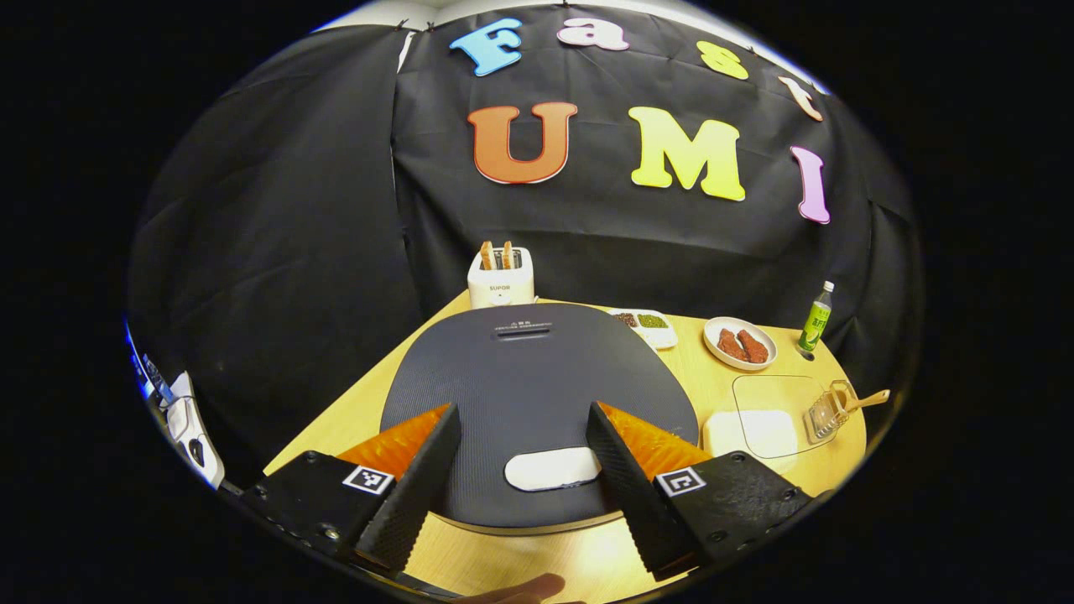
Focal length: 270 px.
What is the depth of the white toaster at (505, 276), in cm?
49.4
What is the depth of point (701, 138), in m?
0.469
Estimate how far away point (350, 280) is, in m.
0.648
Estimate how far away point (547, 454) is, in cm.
12.2
